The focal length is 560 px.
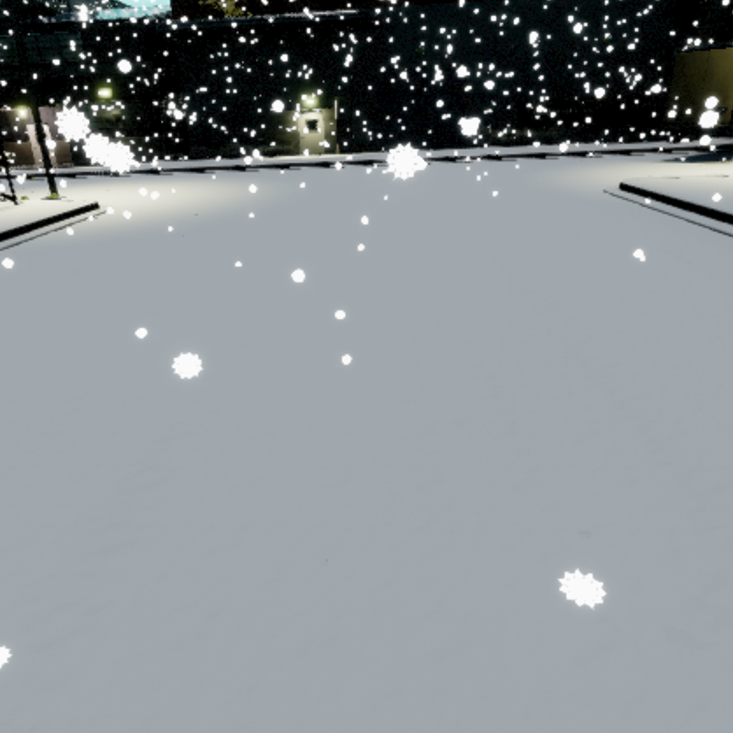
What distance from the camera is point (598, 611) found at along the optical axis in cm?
293

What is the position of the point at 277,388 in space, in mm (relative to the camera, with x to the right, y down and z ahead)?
(-852, 200, 5273)

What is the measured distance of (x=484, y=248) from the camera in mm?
10376

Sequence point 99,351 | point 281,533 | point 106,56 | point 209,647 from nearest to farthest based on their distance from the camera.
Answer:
point 209,647 → point 281,533 → point 99,351 → point 106,56

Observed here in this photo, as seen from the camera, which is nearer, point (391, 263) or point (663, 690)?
point (663, 690)

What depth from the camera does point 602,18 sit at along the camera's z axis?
30611mm

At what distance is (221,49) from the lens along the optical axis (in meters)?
31.3

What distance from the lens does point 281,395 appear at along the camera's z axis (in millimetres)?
5129

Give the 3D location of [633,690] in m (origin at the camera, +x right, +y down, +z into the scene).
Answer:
(1.14, 1.39, 2.54)

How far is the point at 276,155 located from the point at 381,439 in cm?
3268

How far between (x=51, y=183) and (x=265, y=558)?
64.4 feet

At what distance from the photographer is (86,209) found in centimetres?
1584

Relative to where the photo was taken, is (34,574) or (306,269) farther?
(306,269)

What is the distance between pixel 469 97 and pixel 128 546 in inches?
1343

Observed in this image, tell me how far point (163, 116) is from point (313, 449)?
3478 centimetres

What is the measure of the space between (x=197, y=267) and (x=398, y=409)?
245 inches

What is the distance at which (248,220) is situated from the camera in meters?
14.1

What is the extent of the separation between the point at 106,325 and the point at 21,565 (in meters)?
4.39

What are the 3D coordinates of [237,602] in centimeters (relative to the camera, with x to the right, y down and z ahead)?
(-69, 125, 298)

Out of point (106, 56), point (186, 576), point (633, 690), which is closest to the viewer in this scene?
point (633, 690)

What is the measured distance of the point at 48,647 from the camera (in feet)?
8.95

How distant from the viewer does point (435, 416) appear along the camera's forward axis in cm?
474

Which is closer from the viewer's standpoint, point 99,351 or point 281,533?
point 281,533
